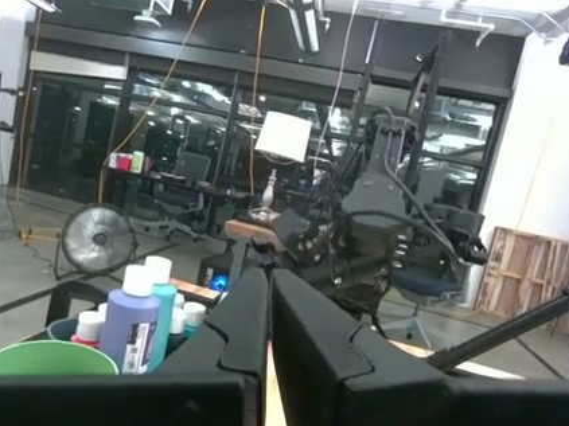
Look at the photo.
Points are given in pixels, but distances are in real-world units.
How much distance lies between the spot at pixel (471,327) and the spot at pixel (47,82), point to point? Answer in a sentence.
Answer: Measured point to point, the spot at pixel (471,327) and the spot at pixel (47,82) are 471 centimeters apart.
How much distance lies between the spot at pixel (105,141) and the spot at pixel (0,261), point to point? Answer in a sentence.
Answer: Measured point to point, the spot at pixel (105,141) and the spot at pixel (0,261) are 179 centimeters apart.
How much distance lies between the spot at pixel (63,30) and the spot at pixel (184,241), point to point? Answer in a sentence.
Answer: Measured point to point, the spot at pixel (63,30) and the spot at pixel (184,241) are 257 centimeters apart.
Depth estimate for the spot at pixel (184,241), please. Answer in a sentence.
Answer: Measured from the camera, the spot at pixel (184,241) is 444 centimeters away.
